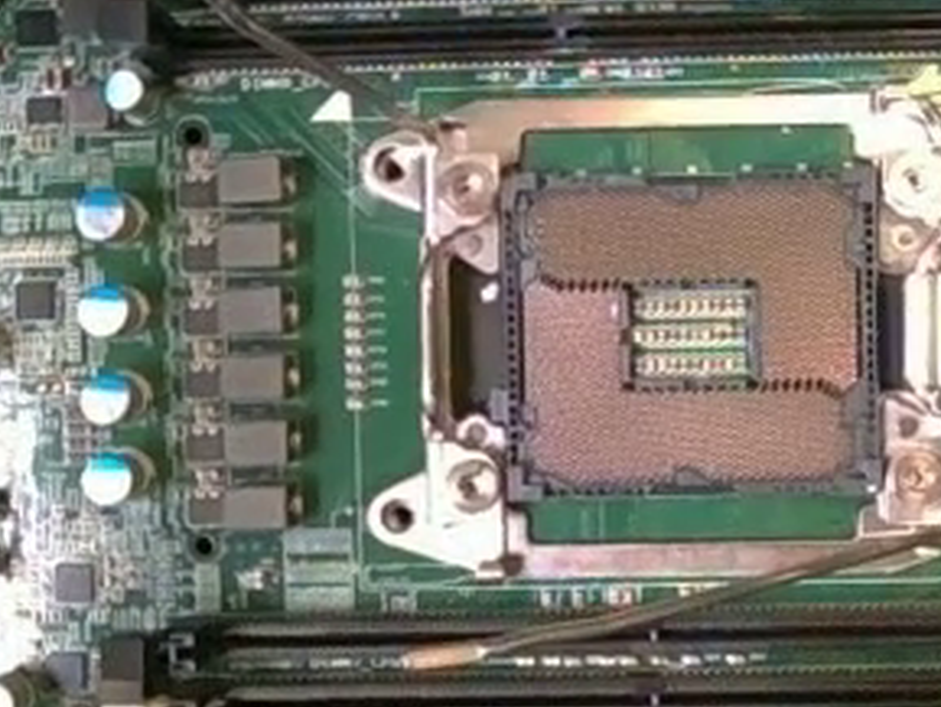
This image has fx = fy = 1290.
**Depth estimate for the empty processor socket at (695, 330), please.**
Roughly 20 centimetres from the viewpoint.

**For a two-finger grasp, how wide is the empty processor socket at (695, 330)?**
roughly 6 centimetres

